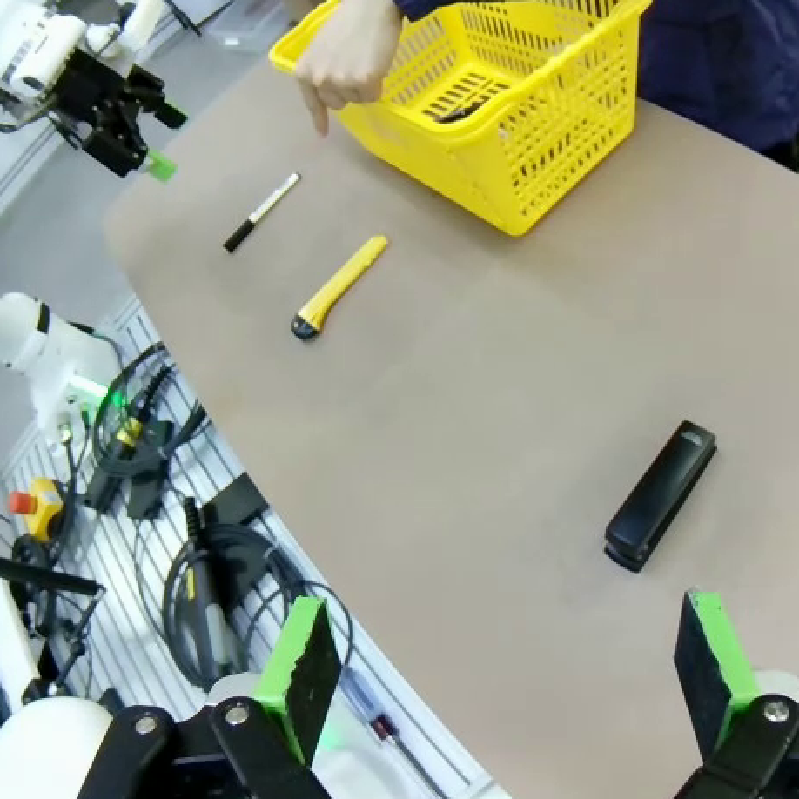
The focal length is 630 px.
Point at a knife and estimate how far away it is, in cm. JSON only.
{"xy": [342, 286], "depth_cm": 68.1}
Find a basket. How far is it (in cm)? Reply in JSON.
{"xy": [550, 108], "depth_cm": 49.9}
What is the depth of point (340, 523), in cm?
61.0
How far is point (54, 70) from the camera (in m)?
0.398
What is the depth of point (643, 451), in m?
0.506
